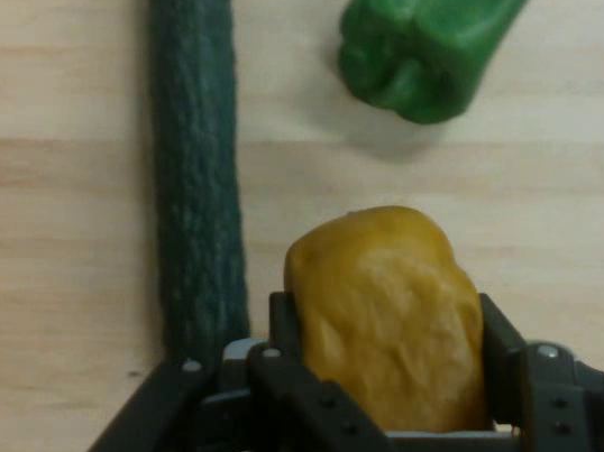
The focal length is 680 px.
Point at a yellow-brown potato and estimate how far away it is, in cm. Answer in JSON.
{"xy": [387, 310], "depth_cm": 15.5}
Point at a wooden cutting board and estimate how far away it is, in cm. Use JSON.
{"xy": [34, 193], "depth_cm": 30.3}
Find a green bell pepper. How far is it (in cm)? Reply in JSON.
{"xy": [437, 20], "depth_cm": 25.7}
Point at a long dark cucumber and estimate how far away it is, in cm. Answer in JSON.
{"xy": [195, 148], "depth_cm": 27.5}
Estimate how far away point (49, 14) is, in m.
0.33
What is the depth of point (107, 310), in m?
0.29
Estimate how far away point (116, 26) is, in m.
0.32
